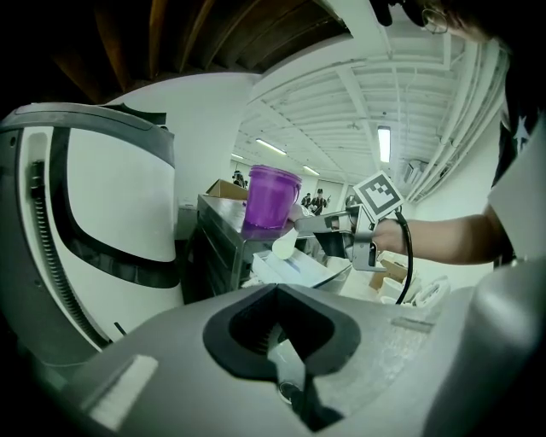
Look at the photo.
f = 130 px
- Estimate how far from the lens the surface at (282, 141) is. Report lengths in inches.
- 140.0 in
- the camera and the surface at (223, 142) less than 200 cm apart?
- yes
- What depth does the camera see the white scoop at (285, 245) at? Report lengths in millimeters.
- 265 mm
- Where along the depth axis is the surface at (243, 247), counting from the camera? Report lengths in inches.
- 10.2 in
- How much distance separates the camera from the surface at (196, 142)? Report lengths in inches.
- 45.7 in
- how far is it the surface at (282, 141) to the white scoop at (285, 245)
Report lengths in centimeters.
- 409.6 cm
